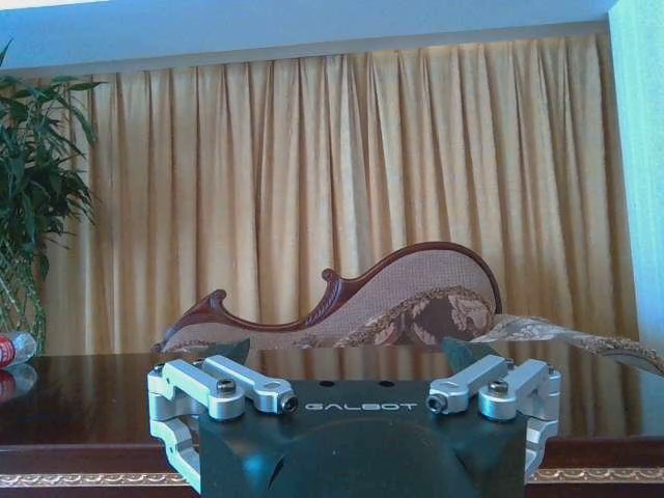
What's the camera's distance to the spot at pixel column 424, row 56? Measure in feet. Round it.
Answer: 9 ft.
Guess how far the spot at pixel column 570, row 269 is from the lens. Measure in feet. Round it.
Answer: 8 ft.
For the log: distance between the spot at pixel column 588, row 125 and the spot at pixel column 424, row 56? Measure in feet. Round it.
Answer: 4 ft.
